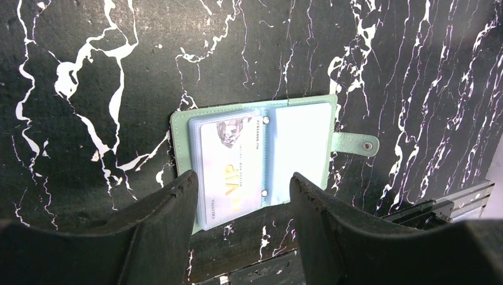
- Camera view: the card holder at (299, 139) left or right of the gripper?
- Right
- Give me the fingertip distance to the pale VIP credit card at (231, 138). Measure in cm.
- 5 cm
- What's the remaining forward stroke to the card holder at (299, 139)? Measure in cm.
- 7 cm
